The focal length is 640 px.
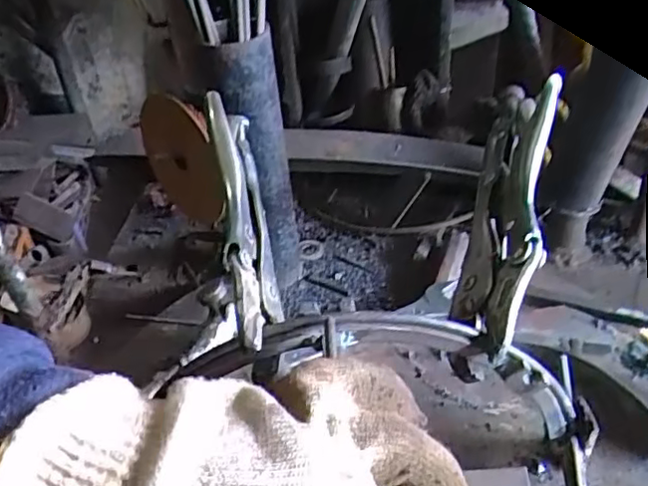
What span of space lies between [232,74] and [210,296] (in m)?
0.158

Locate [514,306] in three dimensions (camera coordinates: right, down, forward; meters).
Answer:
(0.097, 0.032, 0.327)

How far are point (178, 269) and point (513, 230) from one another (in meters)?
0.335

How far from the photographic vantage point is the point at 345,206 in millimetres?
696

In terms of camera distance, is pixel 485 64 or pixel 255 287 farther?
pixel 485 64

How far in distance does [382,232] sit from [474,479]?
0.357 metres

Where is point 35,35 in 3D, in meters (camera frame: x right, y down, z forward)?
(-0.808, -0.582, 1.802)

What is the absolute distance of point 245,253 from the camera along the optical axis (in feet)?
1.115

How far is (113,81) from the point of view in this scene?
219.2 cm

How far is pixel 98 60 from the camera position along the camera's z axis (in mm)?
2114

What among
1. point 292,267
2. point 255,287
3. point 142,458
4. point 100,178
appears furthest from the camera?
point 100,178

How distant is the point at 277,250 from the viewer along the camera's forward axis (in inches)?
21.31

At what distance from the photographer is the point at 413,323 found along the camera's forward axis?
317 mm

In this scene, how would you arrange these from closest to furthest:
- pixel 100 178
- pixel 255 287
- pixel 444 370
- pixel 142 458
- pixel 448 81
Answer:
pixel 142 458, pixel 255 287, pixel 444 370, pixel 448 81, pixel 100 178

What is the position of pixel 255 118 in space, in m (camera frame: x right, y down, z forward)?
(-0.049, -0.090, 0.462)

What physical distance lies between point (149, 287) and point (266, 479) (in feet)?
1.346

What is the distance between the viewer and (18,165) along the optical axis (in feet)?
5.971

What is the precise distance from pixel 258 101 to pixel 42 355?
0.862 ft

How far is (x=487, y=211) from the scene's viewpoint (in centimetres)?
40.5

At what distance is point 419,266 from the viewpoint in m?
0.567

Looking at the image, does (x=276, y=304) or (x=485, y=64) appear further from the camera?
(x=485, y=64)

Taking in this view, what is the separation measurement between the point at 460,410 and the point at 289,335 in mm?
163

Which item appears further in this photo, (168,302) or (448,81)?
(448,81)
